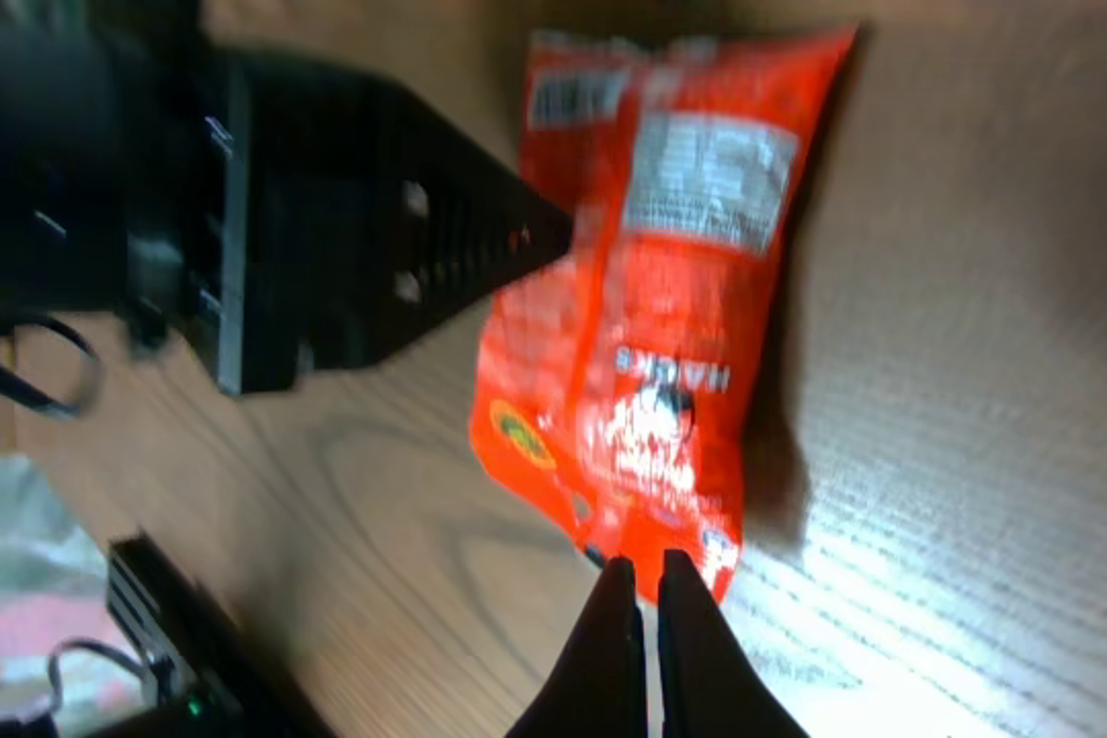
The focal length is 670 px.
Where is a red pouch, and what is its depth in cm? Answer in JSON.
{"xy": [667, 134], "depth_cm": 17.9}
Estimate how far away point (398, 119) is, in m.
0.136
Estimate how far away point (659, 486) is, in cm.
18.0
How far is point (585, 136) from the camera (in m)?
0.196
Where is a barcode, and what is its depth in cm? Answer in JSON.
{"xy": [577, 95], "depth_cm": 19.9}
